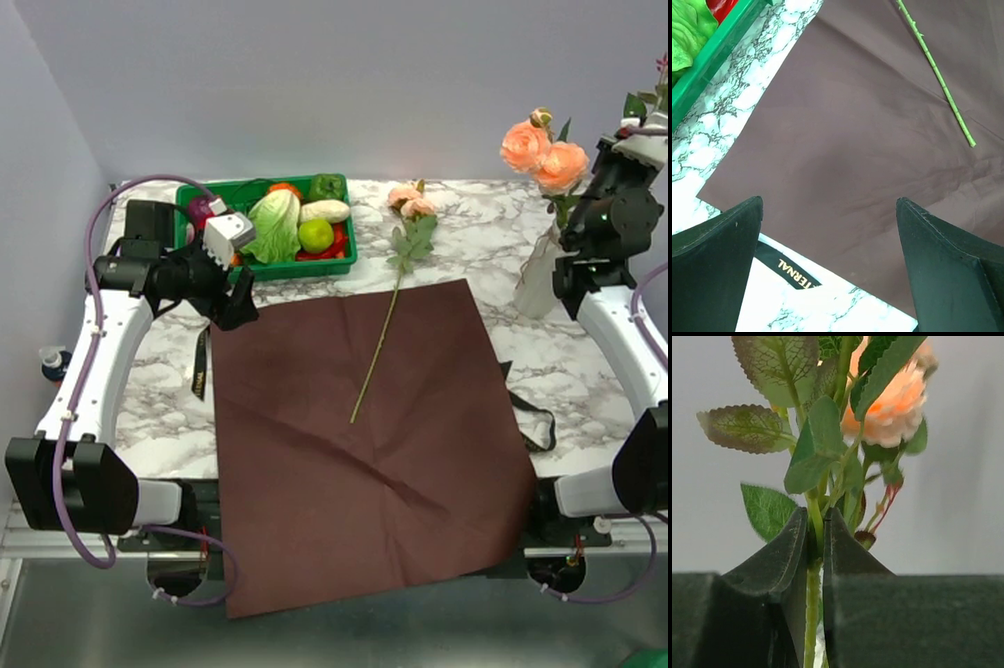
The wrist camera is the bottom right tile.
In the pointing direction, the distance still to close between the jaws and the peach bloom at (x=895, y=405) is 6 cm.
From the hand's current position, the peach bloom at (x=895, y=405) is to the right.
